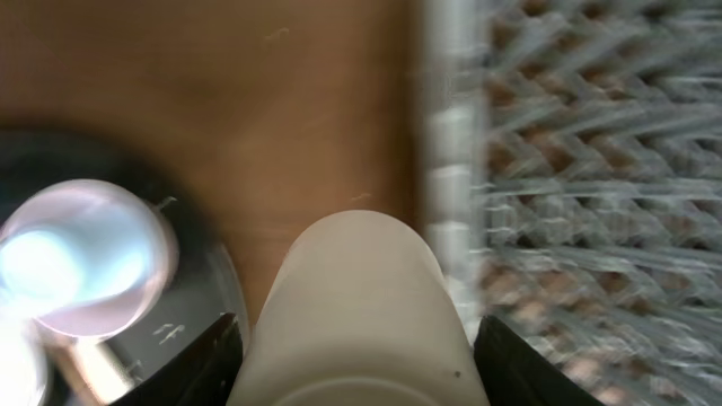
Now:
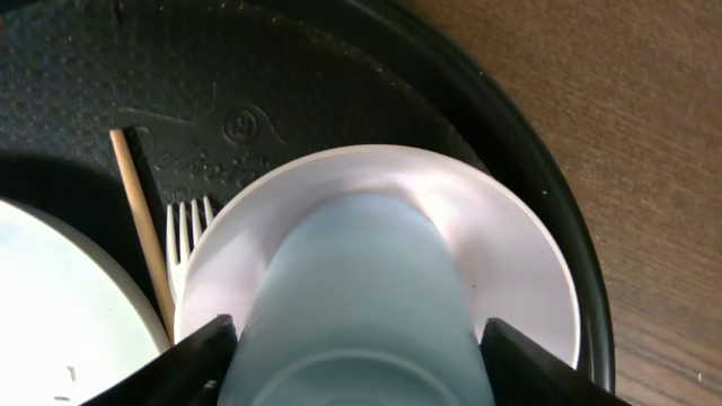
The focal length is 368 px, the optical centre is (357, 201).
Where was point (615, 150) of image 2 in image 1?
[216, 151]
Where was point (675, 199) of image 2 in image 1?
[252, 163]
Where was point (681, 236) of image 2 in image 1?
[263, 178]
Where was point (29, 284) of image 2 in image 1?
out of view
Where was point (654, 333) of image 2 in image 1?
[273, 226]
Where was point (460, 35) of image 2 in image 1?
[130, 128]
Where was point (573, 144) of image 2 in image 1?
[197, 156]
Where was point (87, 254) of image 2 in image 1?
out of view
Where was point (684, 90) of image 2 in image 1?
[234, 117]
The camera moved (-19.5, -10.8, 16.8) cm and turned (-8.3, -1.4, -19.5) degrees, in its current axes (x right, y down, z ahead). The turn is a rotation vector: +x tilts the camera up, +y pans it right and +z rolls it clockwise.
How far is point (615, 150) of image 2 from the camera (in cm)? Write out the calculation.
In image 1: (216, 151)
Lens distortion: small
Corrected for the turn = (216, 151) rotated by (8.3, 1.4, 19.5) degrees = (255, 52)
Disparity in x = 255 - 615 = -360 px
Pixels from centre = 255 - 357 = -102 px
Depth = (focal length × move right - pixels from centre × move ahead) / disparity = (368 × (-19.5) - (-102) × 16.8) / (-360) = (-7176 - (-1713.6)) / (-360) = -5462.4 / (-360) = 15.2 cm
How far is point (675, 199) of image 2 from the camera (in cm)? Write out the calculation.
In image 1: (252, 163)
Lens distortion: small
Corrected for the turn = (252, 163) rotated by (8.3, 1.4, 19.5) degrees = (287, 77)
Disparity in x = 287 - 675 = -388 px
Pixels from centre = 287 - 357 = -70 px
Depth = (focal length × move right - pixels from centre × move ahead) / disparity = (368 × (-19.5) - (-70) × 16.8) / (-388) = (-7176 - (-1176)) / (-388) = -6000 / (-388) = 15.5 cm
